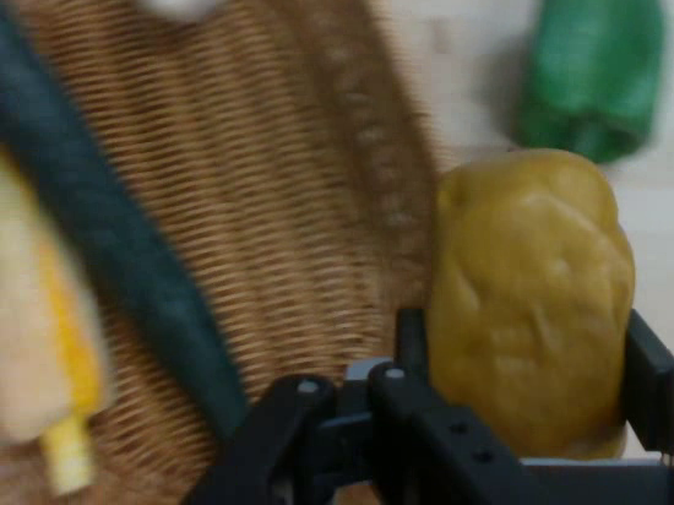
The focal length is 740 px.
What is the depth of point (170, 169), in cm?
36.0
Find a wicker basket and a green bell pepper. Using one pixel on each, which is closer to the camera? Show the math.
Wicker basket: pixel (262, 128), depth ~ 36.3 cm
Green bell pepper: pixel (597, 45), depth ~ 31.5 cm
Comparison: 31.5 < 36.3
Closer: green bell pepper
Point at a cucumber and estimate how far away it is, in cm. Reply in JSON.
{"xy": [44, 131], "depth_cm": 32.0}
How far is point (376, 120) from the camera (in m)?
0.336
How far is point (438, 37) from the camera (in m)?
0.381
